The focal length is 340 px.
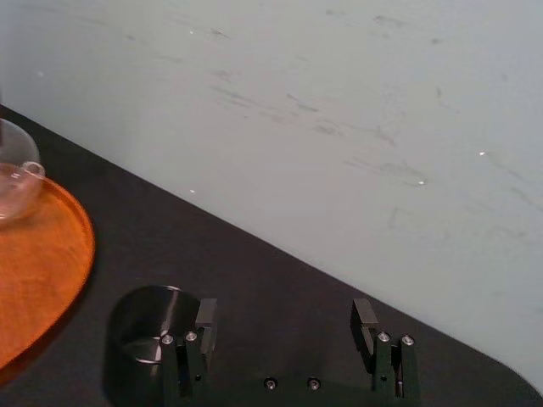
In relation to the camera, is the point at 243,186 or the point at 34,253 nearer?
the point at 34,253

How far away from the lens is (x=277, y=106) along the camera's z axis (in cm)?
38.2

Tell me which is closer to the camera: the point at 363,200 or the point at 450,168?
the point at 450,168

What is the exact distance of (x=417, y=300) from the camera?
398 mm

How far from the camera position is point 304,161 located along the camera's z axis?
0.39 m

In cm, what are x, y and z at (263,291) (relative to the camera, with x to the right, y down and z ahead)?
(-1.1, 8.9, 36.0)

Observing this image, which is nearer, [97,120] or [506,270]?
[506,270]

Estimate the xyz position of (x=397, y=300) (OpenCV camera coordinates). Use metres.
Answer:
(0.152, 0.112, 0.407)

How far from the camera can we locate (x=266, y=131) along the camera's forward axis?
39.6 cm

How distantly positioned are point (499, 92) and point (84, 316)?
1.348ft

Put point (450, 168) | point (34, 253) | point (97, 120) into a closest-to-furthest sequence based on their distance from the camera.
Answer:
point (34, 253)
point (450, 168)
point (97, 120)

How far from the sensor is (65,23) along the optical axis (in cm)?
45.0

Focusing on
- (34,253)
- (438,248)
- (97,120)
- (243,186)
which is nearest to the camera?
(34,253)

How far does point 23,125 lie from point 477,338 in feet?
2.26

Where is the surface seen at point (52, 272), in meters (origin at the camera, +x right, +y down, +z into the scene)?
(-0.193, 0.056, 0.288)

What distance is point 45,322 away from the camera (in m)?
0.25

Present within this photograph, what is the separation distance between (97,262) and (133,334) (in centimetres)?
10.0

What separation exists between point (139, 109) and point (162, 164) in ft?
0.26

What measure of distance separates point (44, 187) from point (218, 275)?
0.732 feet

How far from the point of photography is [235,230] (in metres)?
0.44

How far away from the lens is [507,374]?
1.204 ft

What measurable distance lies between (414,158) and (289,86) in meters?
0.15

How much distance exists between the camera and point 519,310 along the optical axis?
36.0 cm
